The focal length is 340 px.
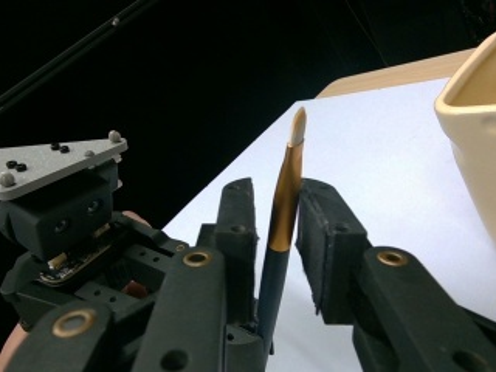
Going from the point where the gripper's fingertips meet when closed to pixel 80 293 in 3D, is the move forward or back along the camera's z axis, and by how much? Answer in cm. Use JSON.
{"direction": "forward", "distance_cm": 3.9}

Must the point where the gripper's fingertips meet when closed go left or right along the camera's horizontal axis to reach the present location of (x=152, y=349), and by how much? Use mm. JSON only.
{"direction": "left", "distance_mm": 22}

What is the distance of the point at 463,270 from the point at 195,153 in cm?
108.5

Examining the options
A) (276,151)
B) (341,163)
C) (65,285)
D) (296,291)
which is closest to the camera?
(65,285)

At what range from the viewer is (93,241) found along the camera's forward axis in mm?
175

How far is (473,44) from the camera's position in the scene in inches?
55.89

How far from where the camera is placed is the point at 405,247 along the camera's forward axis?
24.9 centimetres

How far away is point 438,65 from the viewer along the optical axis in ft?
1.568

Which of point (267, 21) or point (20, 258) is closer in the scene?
point (20, 258)

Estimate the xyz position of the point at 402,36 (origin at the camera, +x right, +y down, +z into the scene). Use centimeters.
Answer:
(68.2, -66.2, 147.9)

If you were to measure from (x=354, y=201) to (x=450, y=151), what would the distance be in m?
0.094

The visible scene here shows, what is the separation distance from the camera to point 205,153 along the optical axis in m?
1.254

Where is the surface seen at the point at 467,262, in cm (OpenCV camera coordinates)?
(13.9, 4.8, 21.2)

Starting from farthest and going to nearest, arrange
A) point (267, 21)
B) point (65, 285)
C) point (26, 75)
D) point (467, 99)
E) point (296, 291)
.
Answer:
point (267, 21)
point (26, 75)
point (296, 291)
point (467, 99)
point (65, 285)

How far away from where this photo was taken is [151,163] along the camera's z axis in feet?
3.733

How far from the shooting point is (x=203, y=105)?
123.2 cm

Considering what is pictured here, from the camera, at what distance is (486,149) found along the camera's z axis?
151 millimetres

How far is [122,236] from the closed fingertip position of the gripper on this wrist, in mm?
103

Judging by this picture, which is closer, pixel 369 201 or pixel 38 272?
pixel 38 272

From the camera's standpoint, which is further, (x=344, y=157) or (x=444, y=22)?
(x=444, y=22)

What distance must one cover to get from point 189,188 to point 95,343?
119.9 centimetres

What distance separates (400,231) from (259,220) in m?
0.176

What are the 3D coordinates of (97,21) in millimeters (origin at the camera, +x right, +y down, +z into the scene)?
(-445, -487, 986)

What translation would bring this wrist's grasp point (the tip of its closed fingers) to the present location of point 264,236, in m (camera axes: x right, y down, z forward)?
(0.009, 0.049, 0.261)

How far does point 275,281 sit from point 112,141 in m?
0.103

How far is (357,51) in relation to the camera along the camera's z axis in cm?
155.0

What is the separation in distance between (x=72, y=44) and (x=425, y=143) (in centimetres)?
99.3
